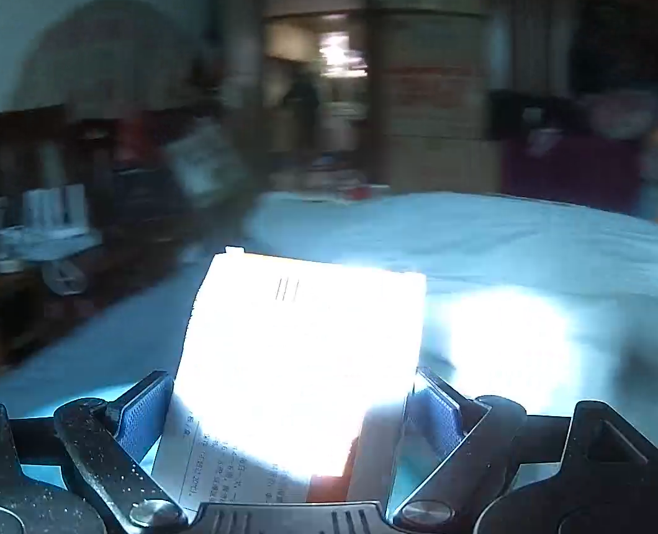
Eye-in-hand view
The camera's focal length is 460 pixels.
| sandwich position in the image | sandwich not found |
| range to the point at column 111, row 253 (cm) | 151 |
